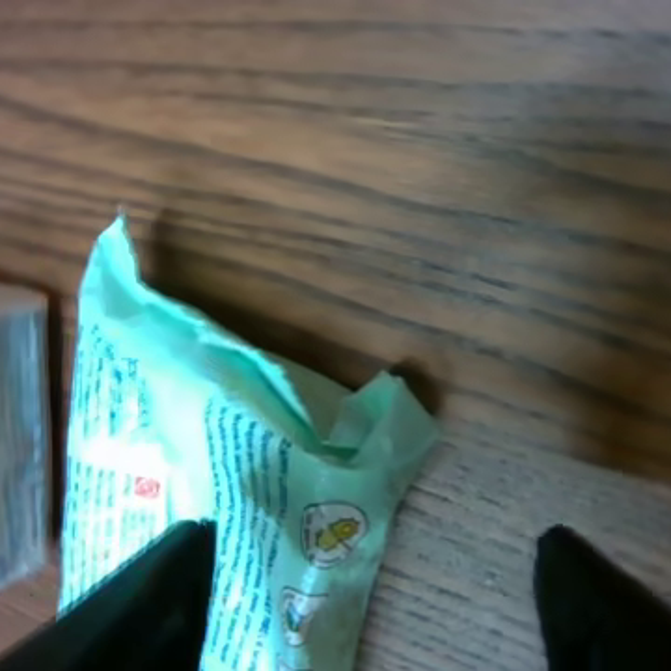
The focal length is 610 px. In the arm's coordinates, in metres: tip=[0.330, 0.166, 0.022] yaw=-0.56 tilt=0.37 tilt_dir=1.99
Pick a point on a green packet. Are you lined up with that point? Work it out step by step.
Green packet: pixel (235, 485)
Spot straight below the gripper: (391, 531)
Gap right in the picture: about -0.025 m
Gap up in the picture: about 0.008 m
Picture right, in the arm's axes = (cos(yaw), sin(yaw)) = (cos(-0.56), sin(-0.56)) = (0.847, -0.531)
Picture up, in the arm's axes = (-sin(yaw), cos(yaw)) = (0.531, 0.847)
Move = gap right * picture right + gap up * picture up = -0.025 * (0.847, -0.531) + 0.008 * (0.531, 0.847) = (-0.017, 0.020) m
New position = tip + move = (0.330, 0.166) + (-0.017, 0.020) = (0.313, 0.186) m
Distance to move = sqrt((-0.017)^2 + 0.020^2) = 0.026 m
Lined up (within 0.02 m)? 0.026 >= 0.02, so no
